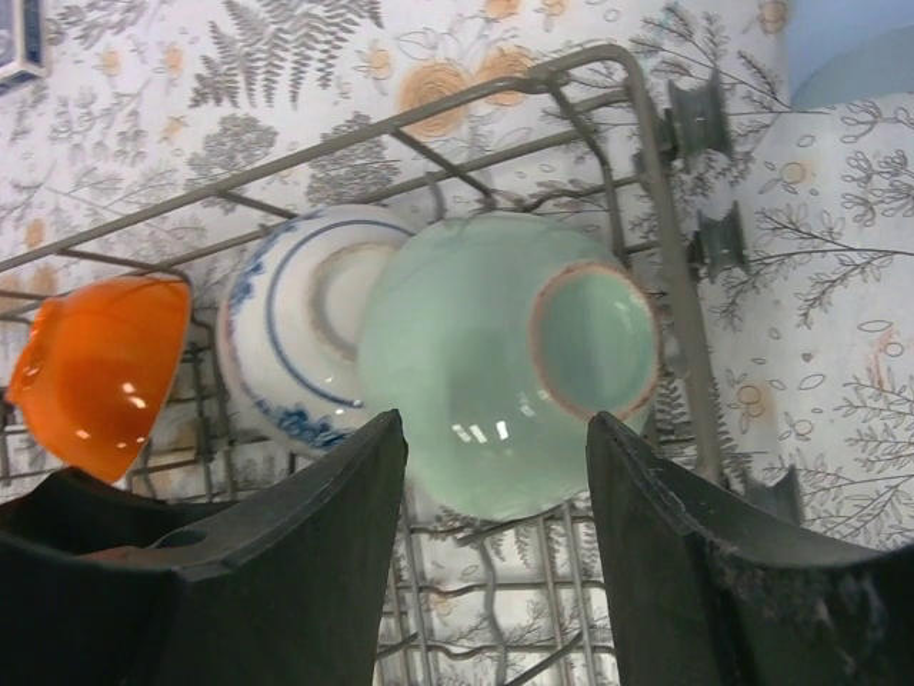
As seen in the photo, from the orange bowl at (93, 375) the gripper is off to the right.
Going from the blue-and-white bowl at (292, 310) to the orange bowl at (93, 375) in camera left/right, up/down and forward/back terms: 11.9 cm to the left, 2.7 cm down and 6.9 cm forward.
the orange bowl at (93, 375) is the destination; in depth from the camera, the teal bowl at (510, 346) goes farther
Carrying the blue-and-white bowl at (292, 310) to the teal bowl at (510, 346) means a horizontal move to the right in the frame.
